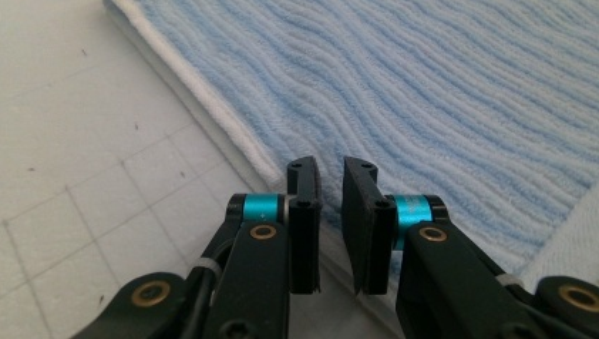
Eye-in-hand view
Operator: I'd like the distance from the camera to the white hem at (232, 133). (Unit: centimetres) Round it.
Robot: 13 cm
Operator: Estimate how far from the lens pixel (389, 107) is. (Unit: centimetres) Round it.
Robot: 15 cm
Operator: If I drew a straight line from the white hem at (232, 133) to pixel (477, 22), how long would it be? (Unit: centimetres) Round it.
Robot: 17 cm
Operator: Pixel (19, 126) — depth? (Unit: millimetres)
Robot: 124 mm
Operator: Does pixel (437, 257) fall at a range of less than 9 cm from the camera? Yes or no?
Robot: yes
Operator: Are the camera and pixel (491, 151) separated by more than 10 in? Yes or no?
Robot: no
